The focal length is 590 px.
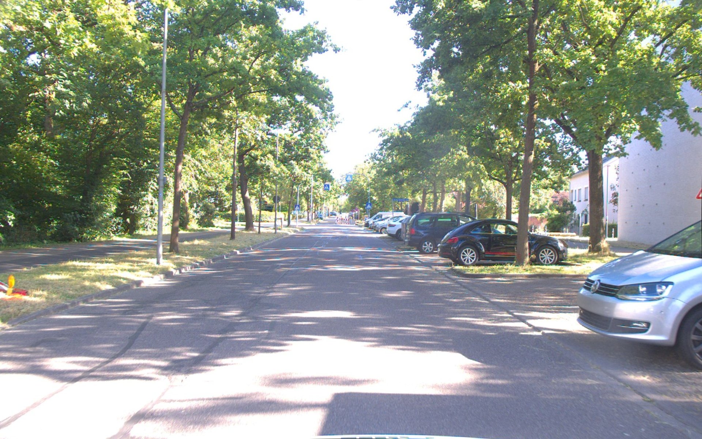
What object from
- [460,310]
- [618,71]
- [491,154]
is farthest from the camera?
[491,154]

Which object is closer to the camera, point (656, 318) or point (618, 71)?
point (656, 318)

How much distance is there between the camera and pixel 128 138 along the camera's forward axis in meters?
26.1

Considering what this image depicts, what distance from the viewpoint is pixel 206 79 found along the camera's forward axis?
21.2 meters

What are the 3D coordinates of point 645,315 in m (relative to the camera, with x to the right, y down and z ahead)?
(3.04, 0.99, 6.20)

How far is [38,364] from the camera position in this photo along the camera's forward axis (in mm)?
6188

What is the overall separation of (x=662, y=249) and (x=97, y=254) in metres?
18.0

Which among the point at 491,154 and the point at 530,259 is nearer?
the point at 530,259

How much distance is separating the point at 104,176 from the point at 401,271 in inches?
696

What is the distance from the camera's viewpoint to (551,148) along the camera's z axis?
33.5m

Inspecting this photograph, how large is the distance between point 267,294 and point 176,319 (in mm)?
3113

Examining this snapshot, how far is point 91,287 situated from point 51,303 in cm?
179

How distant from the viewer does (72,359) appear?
6.46m

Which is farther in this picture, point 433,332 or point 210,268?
point 210,268

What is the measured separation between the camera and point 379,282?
13.7m

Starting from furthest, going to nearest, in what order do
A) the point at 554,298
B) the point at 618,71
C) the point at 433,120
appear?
1. the point at 433,120
2. the point at 618,71
3. the point at 554,298

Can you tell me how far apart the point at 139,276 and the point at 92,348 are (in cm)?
768

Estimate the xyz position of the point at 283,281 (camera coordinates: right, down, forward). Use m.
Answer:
(-1.73, 1.49, 14.05)

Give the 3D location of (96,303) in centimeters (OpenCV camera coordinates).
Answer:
(-477, 152, 1082)

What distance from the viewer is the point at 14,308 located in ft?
30.6

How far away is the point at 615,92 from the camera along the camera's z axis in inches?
661

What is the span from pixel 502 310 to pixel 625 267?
3046mm

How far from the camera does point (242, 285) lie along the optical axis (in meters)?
13.3
